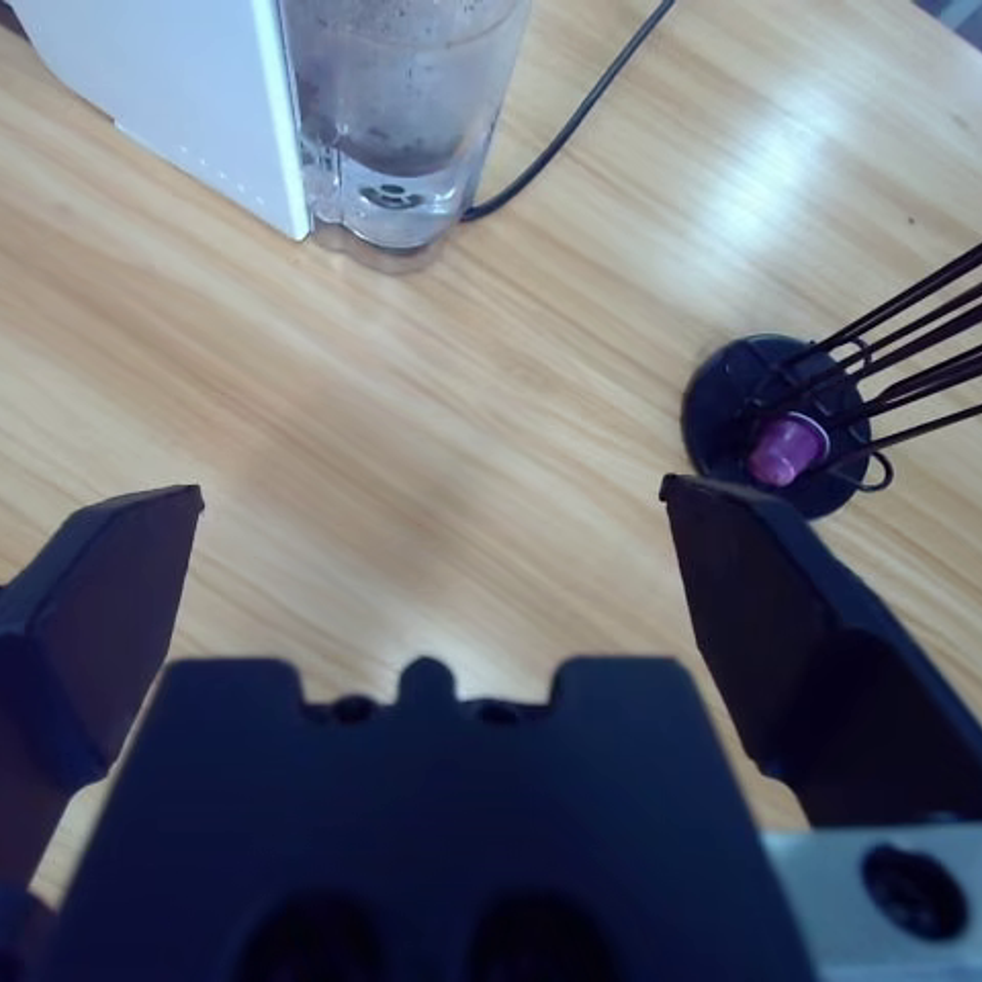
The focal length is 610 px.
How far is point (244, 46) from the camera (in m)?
0.224
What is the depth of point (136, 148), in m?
0.337
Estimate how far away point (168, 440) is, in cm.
31.4
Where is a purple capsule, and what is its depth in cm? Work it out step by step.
Location: (782, 440)
Edge pixels: (768, 424), (803, 474)
Size in pixels = √((803 - 768)² + (474 - 424)²) = 61 px
True size ≈ 3.2 cm
Distance = focal length · true size / size in pixels = 610 · 3.2 / 61 = 32.0 cm
